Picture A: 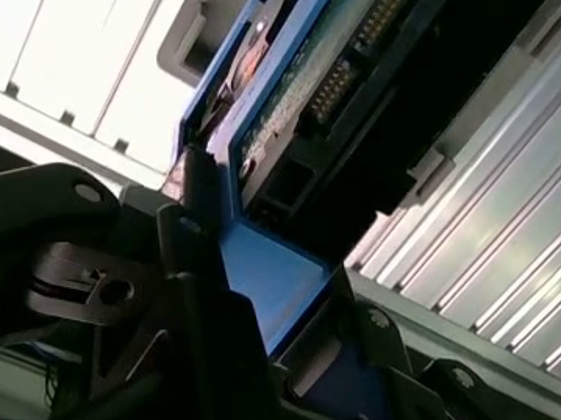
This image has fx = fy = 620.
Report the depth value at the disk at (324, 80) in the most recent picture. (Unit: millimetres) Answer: 132
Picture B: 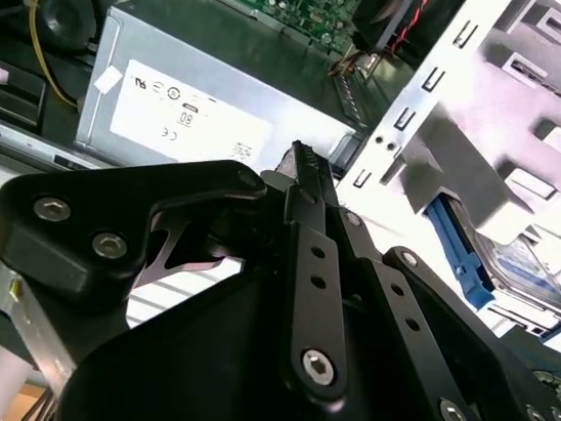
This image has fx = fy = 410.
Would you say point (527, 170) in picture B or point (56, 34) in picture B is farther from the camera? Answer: point (527, 170) in picture B
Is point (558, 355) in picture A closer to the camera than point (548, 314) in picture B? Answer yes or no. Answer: No
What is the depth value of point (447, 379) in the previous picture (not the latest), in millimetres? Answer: 126
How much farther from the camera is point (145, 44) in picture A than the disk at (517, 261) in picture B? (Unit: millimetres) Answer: 67
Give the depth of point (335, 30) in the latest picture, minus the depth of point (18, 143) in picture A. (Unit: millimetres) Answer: -96
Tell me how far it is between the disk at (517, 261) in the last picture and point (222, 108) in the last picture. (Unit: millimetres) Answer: 266
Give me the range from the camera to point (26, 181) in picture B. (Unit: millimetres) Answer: 80
